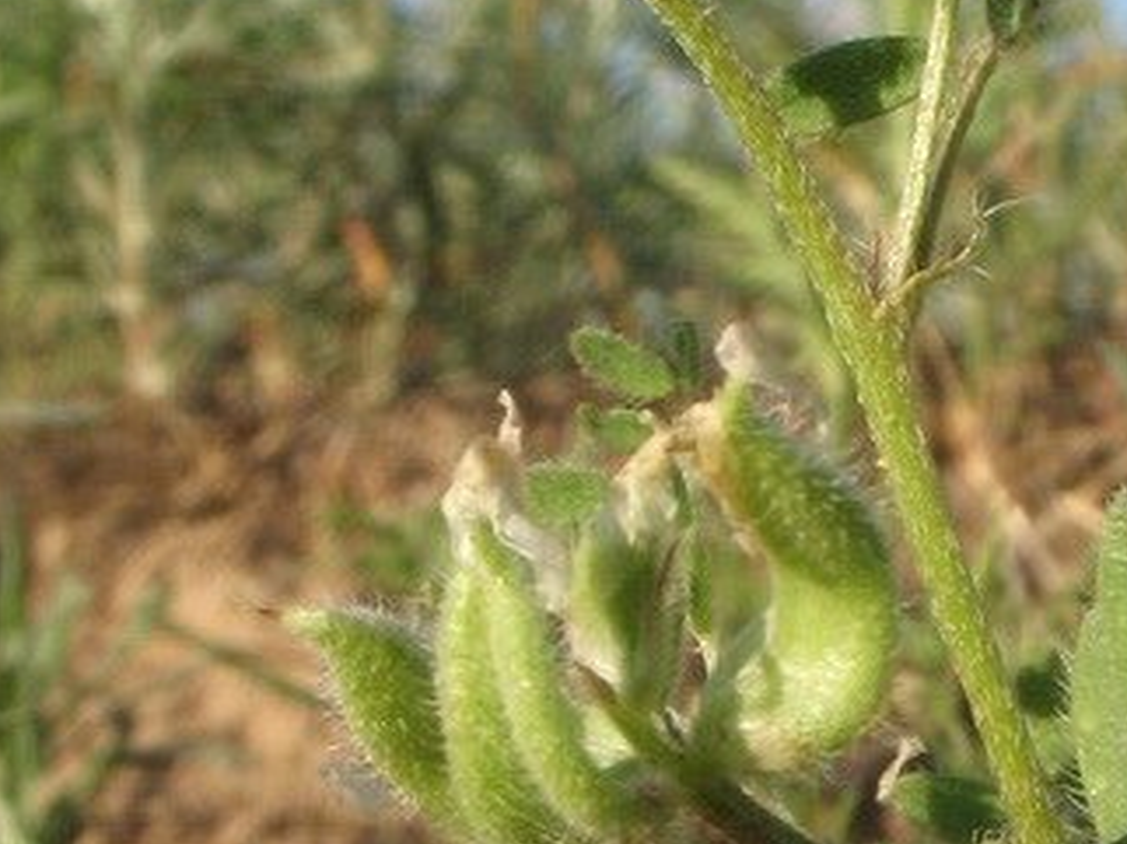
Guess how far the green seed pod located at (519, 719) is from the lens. Around 9.9 centimeters.
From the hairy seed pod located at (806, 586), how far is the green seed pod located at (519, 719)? Around 1.0 centimeters.
